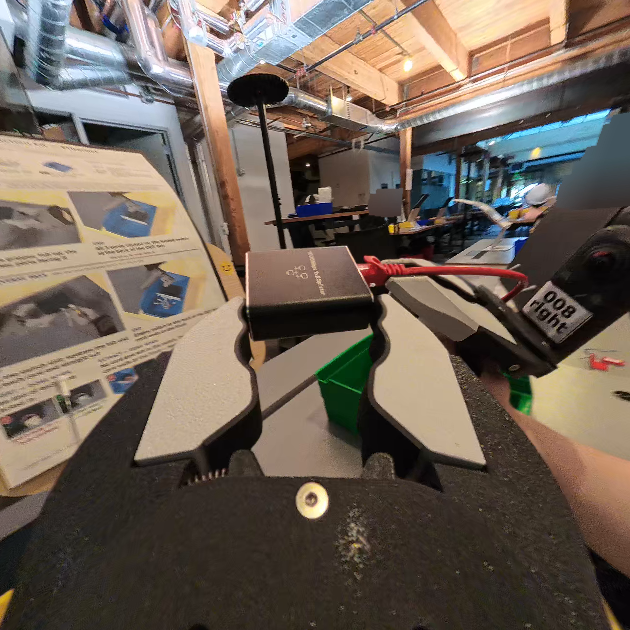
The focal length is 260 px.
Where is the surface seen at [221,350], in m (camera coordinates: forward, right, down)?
(0.090, -0.032, 0.012)

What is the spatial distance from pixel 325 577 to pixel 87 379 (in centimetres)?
37.7

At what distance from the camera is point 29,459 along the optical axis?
10.30 inches

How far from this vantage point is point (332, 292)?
0.12 m

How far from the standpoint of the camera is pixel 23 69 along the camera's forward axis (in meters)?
2.39

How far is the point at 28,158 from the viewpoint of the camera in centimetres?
34.7

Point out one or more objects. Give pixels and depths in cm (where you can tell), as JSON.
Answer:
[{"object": "green bin", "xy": [344, 382]}, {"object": "black switch", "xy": [306, 289], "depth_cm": 12.0}, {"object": "red ethernet cord", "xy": [443, 271]}, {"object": "tabletop", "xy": [300, 439], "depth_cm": 46.1}, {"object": "instruction board", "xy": [85, 289], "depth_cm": 32.0}]

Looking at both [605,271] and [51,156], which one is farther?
[51,156]

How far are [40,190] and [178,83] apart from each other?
3235mm

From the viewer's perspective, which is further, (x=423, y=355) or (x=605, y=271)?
(x=605, y=271)

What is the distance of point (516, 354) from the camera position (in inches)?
5.90

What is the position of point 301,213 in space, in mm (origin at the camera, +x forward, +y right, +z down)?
(2537, -131, -971)

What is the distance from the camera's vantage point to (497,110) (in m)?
4.83

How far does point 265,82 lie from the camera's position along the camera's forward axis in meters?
1.65

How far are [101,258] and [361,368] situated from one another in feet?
1.57

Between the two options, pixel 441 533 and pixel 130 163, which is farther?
pixel 130 163

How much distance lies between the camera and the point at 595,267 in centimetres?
17.6

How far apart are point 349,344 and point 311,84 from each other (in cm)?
521.5
